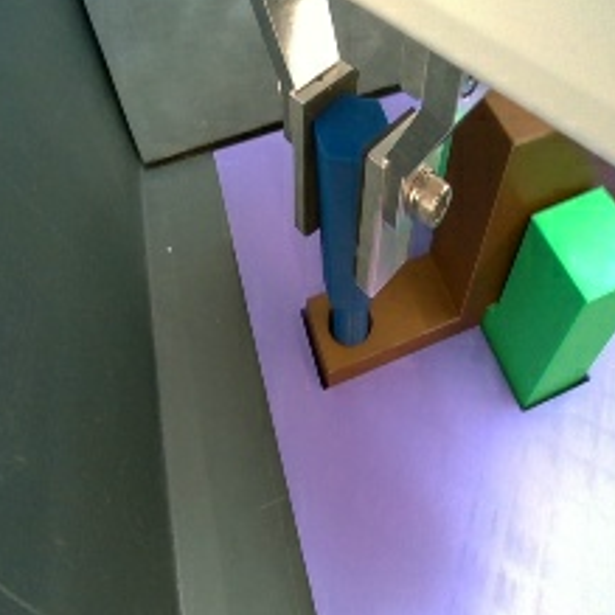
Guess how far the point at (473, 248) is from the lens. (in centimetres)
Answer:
Close to 16.4 centimetres.
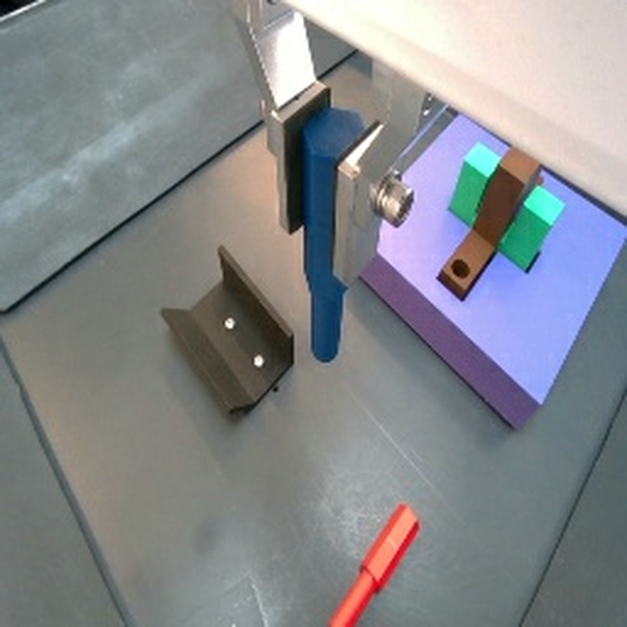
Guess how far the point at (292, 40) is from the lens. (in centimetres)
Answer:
Close to 12.2 centimetres.
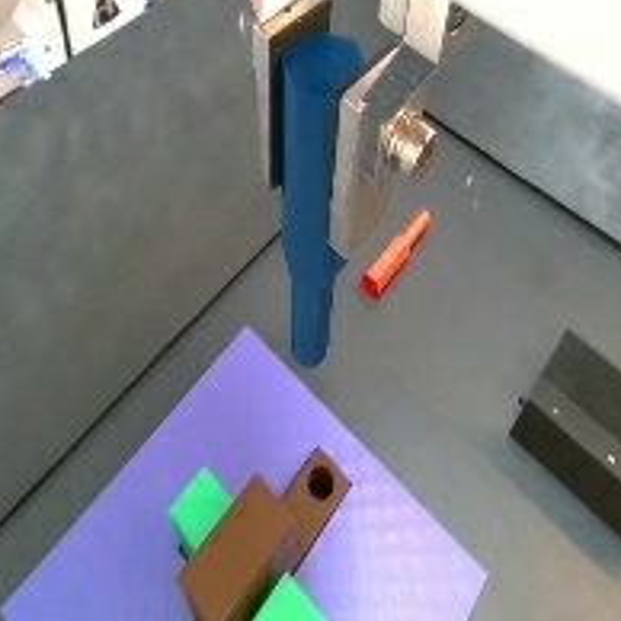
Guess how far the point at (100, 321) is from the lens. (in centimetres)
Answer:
Close to 43.2 centimetres.
